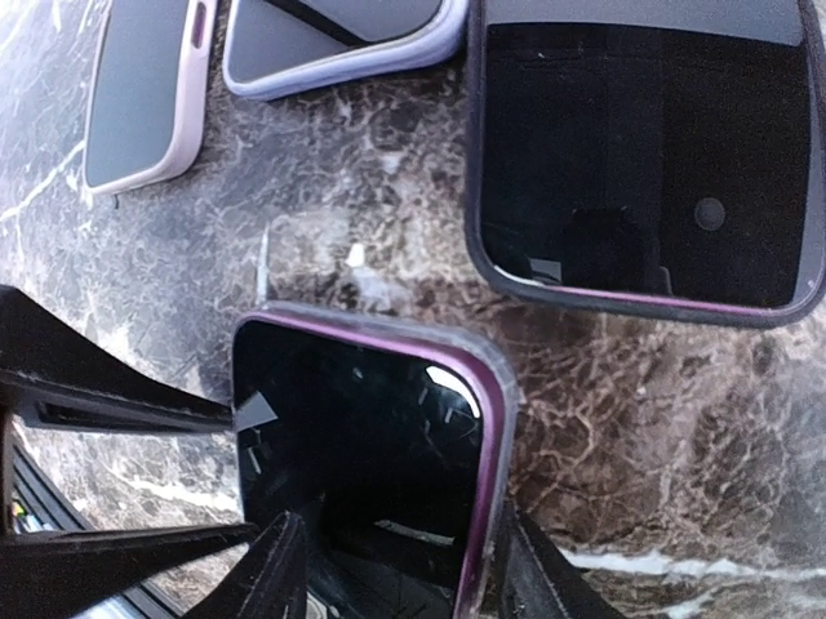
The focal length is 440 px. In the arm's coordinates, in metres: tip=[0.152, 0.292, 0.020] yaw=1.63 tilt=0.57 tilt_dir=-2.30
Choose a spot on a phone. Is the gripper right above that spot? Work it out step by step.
Phone: at (374, 422)
Spot straight below the gripper: (402, 534)
Error right in the picture ≈ -0.004 m
Error up in the picture ≈ 0.029 m
Picture right, in the arm's axes = (cos(yaw), sin(yaw)) = (cos(1.63), sin(1.63)) = (-0.059, 0.998)
Picture up, in the arm's axes = (-sin(yaw), cos(yaw)) = (-0.998, -0.059)
Move = error right × picture right + error up × picture up = -0.004 × (-0.059, 0.998) + 0.029 × (-0.998, -0.059) = (-0.029, -0.006) m
Target = tip + move = (0.152, 0.292) + (-0.029, -0.006) = (0.123, 0.286) m
Length of the move = √((-0.029)² + (-0.006)²) = 0.030 m
Lined up (within 0.02 m)? 0.030 ≥ 0.02, so no
